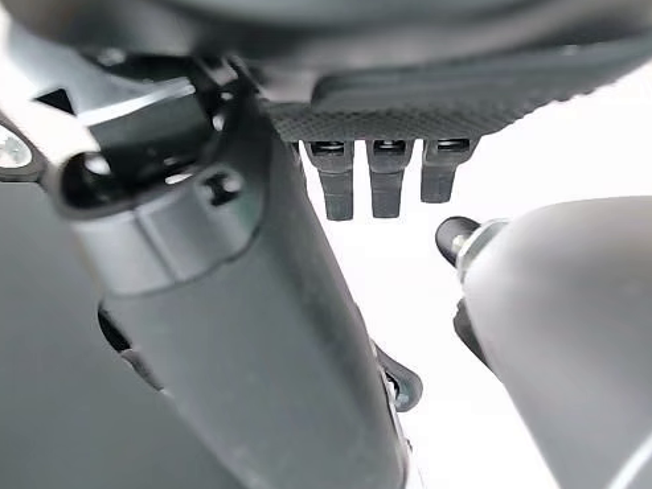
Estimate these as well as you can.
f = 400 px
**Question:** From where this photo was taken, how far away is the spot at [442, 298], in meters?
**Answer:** 0.559 m

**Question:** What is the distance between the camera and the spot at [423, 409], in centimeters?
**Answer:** 57.0 cm

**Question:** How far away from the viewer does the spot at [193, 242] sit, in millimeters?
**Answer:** 65 mm

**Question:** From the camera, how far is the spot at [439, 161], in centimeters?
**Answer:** 14.2 cm

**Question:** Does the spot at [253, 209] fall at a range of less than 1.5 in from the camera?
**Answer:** no

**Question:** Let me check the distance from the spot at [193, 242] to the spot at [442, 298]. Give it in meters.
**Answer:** 0.535 m

